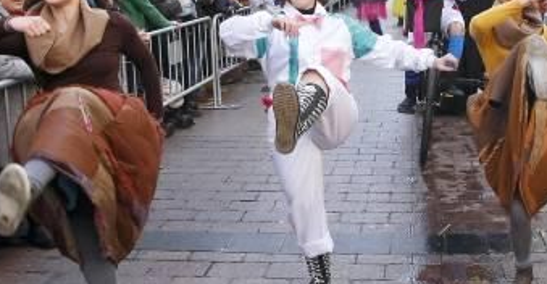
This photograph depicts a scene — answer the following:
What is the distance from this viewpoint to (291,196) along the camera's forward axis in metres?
5.07

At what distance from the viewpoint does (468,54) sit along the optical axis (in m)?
10.8

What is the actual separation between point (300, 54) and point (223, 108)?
7.46 m

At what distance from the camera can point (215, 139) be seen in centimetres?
1034

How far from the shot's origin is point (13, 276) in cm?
596

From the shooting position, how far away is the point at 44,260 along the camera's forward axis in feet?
20.5

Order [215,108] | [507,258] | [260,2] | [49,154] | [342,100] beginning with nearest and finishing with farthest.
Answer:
1. [49,154]
2. [342,100]
3. [507,258]
4. [215,108]
5. [260,2]

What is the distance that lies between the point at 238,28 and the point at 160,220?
7.76ft

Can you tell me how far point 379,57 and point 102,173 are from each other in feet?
5.41

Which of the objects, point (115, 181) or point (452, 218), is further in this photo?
point (452, 218)

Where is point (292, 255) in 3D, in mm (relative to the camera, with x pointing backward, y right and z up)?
(-6130, 113, -660)

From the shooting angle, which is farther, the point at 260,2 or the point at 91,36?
the point at 260,2

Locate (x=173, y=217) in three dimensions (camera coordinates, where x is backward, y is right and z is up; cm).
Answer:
(-720, -66, -51)

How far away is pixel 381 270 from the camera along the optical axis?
5.79m

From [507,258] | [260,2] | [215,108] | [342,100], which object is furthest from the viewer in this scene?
[260,2]

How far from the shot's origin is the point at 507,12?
503 centimetres

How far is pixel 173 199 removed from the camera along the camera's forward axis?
25.5ft

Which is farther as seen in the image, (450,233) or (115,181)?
(450,233)

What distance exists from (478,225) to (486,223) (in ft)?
0.24

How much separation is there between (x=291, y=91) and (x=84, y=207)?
1001 mm

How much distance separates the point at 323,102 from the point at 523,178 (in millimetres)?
990

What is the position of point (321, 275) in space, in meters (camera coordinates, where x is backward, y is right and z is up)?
(-5.24, 0.24, -0.66)

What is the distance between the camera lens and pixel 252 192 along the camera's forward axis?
7864mm
